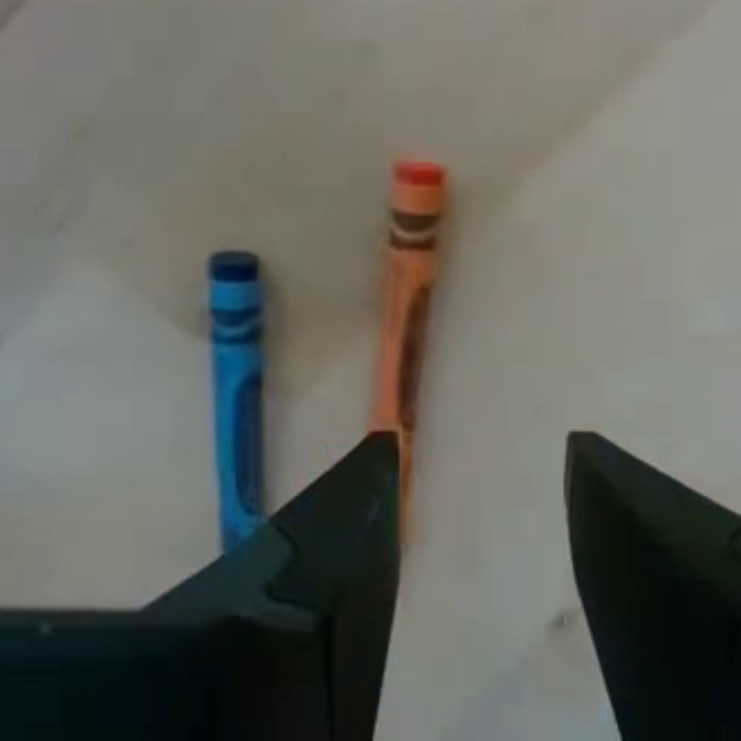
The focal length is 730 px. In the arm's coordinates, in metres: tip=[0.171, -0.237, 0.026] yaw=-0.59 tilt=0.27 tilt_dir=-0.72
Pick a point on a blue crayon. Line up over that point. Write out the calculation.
Blue crayon: pixel (236, 362)
Spot straight below the gripper: (427, 373)
Error right in the image: about -0.036 m
Error up in the image: about 0.009 m
Image right, in the arm's axes = (cos(yaw), sin(yaw)) = (cos(-0.59), sin(-0.59)) = (0.831, -0.556)
Image up, in the arm's axes = (-sin(yaw), cos(yaw)) = (0.556, 0.831)
Move = error right * image right + error up * image up = -0.036 * (0.831, -0.556) + 0.009 * (0.556, 0.831) = (-0.025, 0.027) m
Goal = tip + move = (0.171, -0.237) + (-0.025, 0.027) = (0.146, -0.210) m
Distance to move = sqrt((-0.025)^2 + 0.027^2) = 0.037 m
Lined up before the move (within 0.02 m)? 0.037 >= 0.02, so no
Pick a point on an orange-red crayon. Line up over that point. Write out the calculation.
Orange-red crayon: pixel (416, 205)
Spot straight below the gripper: (427, 373)
Error right in the image: about -0.005 m
Error up in the image: about 0.035 m
Image right, in the arm's axes = (cos(yaw), sin(yaw)) = (cos(-0.59), sin(-0.59)) = (0.831, -0.556)
Image up, in the arm's axes = (-sin(yaw), cos(yaw)) = (0.556, 0.831)
Move = error right * image right + error up * image up = -0.005 * (0.831, -0.556) + 0.035 * (0.556, 0.831) = (0.015, 0.032) m
Goal = tip + move = (0.171, -0.237) + (0.015, 0.032) = (0.186, -0.205) m
Distance to move = sqrt(0.015^2 + 0.032^2) = 0.035 m
Lined up before the move (within 0.02 m)? 0.035 >= 0.02, so no
